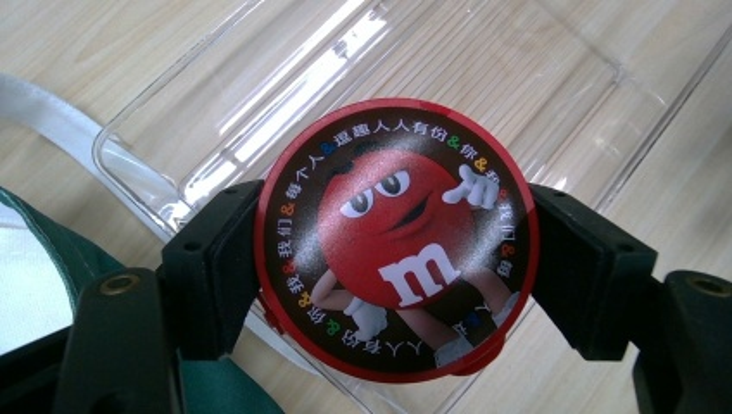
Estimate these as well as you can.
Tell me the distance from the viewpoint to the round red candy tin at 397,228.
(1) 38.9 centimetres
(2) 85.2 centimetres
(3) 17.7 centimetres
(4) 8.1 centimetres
(4)

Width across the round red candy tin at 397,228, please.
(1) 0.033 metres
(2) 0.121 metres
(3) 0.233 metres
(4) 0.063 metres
(4)

